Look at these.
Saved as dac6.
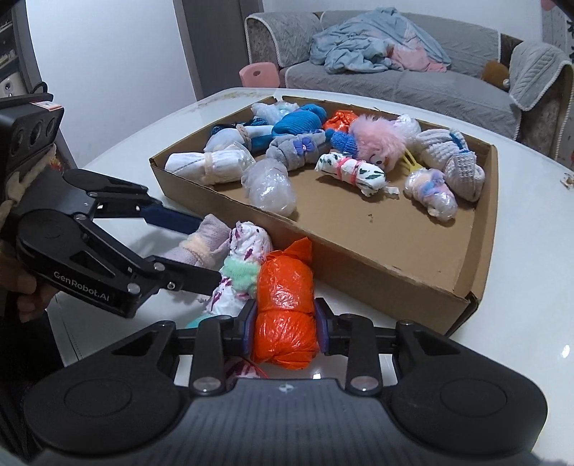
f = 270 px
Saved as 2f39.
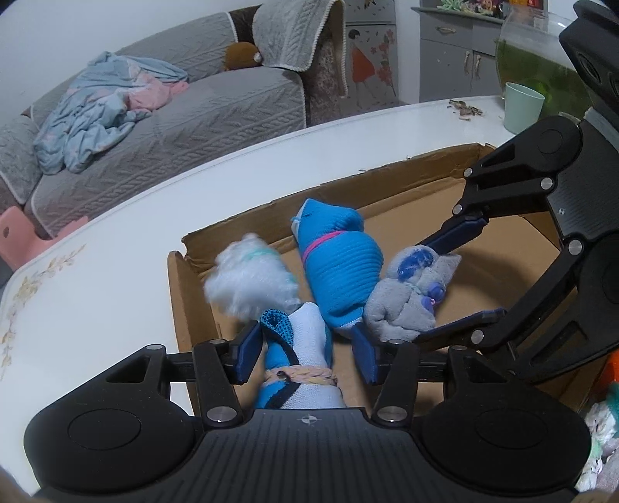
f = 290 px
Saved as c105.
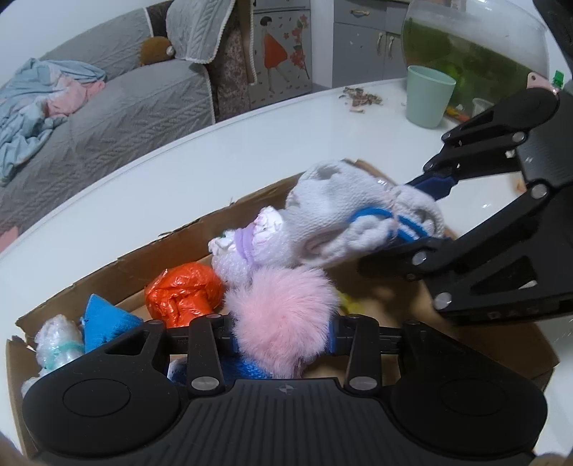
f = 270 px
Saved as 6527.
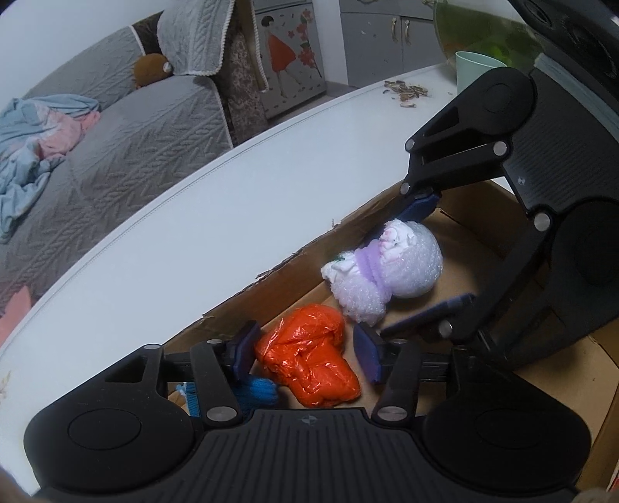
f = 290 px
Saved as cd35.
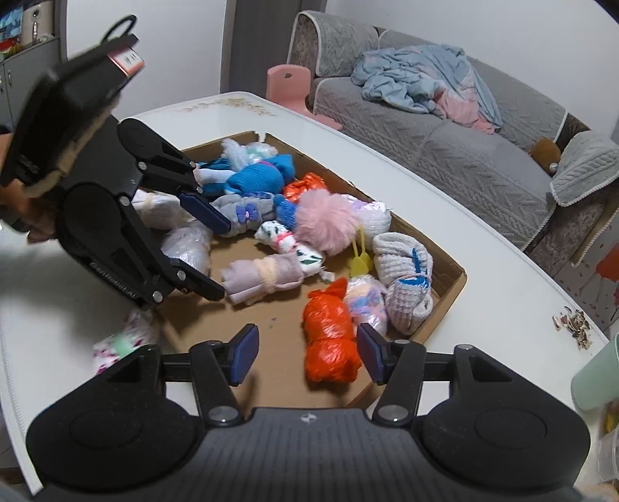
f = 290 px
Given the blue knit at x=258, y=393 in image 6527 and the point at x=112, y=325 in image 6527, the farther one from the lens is the point at x=112, y=325 in image 6527.
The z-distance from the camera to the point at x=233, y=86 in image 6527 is eighty-eight centimetres.
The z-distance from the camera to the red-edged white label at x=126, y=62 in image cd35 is ten centimetres.
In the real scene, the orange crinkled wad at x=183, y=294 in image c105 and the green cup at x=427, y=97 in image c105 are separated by thirty-eight centimetres, point to point.
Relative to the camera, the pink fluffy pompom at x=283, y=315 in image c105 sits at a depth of eleven centimetres.
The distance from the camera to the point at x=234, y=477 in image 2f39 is four centimetres.
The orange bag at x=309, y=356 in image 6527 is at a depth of fourteen centimetres.
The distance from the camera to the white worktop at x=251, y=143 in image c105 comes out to thirty-one centimetres.
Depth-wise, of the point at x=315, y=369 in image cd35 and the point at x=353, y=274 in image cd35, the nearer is the point at x=315, y=369 in image cd35.
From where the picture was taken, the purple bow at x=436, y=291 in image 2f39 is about sixteen centimetres away.
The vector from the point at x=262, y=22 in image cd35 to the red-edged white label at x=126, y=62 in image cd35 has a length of two hundred seventeen centimetres.
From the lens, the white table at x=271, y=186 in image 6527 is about twenty-seven centimetres away.
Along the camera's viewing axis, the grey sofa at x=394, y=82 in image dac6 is ninety-two centimetres out.
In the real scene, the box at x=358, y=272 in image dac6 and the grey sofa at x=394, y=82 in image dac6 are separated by one hundred fourteen centimetres, point to point.
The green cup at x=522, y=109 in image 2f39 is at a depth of thirty-three centimetres.
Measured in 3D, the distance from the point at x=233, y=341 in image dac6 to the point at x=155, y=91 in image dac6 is one hundred fifty-eight centimetres.
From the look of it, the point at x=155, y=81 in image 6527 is ninety-five centimetres from the camera.
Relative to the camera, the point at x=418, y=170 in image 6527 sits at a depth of fourteen centimetres.
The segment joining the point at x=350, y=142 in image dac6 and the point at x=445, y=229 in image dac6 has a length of twelve centimetres.
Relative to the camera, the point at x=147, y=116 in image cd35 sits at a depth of fifty centimetres.
